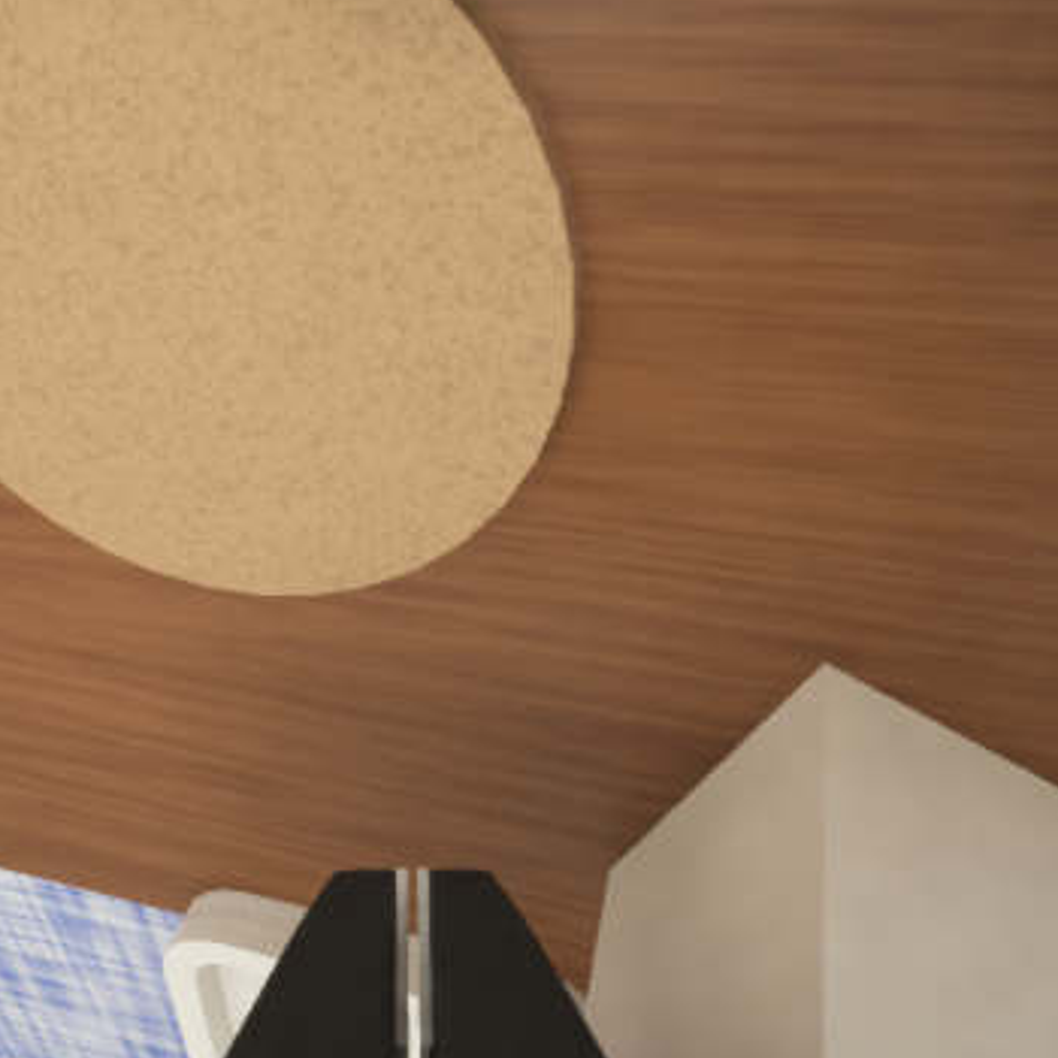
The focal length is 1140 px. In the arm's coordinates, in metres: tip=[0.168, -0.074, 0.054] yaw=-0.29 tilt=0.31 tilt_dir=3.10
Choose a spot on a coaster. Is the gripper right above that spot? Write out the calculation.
Coaster: pixel (201, 207)
Going straight down, the gripper lands at: (485, 665)
Error right in the picture ≈ -0.032 m
Error up in the picture ≈ 0.062 m
Picture right, in the arm's axes = (cos(yaw), sin(yaw)) = (cos(-0.29), sin(-0.29)) = (0.958, -0.286)
Picture up, in the arm's axes = (-sin(yaw), cos(yaw)) = (0.286, 0.958)
Move = error right * picture right + error up * picture up = -0.032 * (0.958, -0.286) + 0.062 * (0.286, 0.958) = (-0.013, 0.069) m
New position = tip + move = (0.168, -0.074) + (-0.013, 0.069) = (0.155, -0.005) m
Distance to move = sqrt((-0.013)^2 + 0.069^2) = 0.070 m
Lined up (within 0.02 m)? 0.070 >= 0.02, so no
